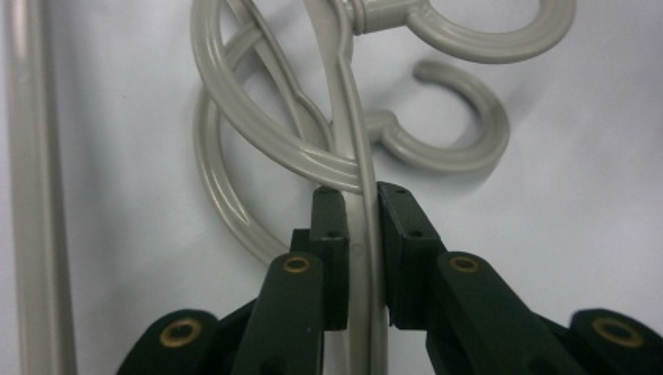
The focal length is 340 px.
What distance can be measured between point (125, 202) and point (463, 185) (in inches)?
5.62

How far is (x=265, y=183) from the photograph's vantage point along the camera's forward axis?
0.143 m

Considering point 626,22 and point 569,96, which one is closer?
point 569,96

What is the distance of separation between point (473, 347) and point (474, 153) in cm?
11.9

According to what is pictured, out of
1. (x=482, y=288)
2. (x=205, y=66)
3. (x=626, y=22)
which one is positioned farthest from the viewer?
(x=626, y=22)

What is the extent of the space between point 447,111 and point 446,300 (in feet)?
0.412

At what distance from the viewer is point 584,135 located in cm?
17.2

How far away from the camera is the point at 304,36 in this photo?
0.565 ft

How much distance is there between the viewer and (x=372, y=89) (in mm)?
167

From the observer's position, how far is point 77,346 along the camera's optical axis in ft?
0.374

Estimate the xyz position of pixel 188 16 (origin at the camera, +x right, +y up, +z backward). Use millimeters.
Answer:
(-71, 85, -166)

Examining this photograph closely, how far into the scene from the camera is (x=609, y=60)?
0.192 metres

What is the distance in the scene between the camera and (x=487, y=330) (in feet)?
0.171

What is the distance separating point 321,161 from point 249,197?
52 mm

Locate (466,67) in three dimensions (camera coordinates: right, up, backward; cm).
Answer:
(7.1, 6.3, -17.7)

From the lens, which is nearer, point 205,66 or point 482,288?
point 482,288

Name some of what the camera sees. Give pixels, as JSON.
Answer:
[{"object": "thin hanger rod", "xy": [360, 235]}]

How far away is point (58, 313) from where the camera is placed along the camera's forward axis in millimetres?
90
